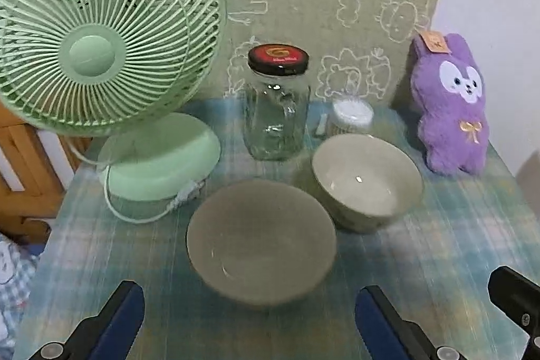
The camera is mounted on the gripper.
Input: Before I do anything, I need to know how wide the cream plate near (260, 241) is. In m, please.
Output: 0.124
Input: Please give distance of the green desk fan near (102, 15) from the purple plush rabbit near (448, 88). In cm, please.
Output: 43.5
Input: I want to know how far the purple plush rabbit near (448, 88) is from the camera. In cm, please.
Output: 38.0
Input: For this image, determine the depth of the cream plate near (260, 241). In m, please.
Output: 0.307
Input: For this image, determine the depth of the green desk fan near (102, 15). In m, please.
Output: 0.184
